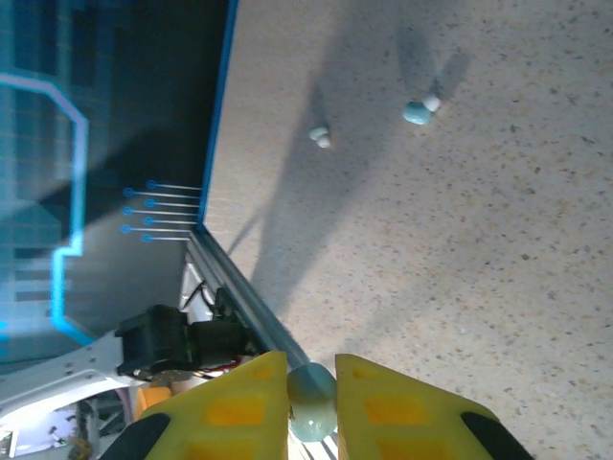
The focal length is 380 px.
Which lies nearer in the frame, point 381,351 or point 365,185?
point 381,351

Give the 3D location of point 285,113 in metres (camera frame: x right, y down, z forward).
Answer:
(-0.026, -0.144, 0.449)

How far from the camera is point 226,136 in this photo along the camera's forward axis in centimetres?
62.1

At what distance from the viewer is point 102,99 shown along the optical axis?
61.8 centimetres

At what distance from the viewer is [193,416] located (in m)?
0.063

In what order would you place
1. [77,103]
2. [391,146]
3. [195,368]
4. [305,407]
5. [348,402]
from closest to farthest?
[348,402]
[305,407]
[391,146]
[195,368]
[77,103]

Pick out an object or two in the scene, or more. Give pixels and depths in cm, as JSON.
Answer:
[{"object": "table", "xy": [479, 249], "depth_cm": 23.3}]

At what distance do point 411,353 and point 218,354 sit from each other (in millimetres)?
293

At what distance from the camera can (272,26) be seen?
490 millimetres

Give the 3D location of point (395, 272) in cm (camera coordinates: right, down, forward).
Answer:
(6.8, 3.0, 29.2)

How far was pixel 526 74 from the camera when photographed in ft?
0.694

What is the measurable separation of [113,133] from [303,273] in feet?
1.520

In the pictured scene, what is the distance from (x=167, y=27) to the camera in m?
0.626

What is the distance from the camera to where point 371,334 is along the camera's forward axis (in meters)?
0.313

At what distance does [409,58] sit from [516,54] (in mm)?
87

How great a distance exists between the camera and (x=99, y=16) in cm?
57.5

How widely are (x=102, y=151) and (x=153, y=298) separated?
1.044 feet

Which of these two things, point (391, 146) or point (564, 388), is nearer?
point (564, 388)
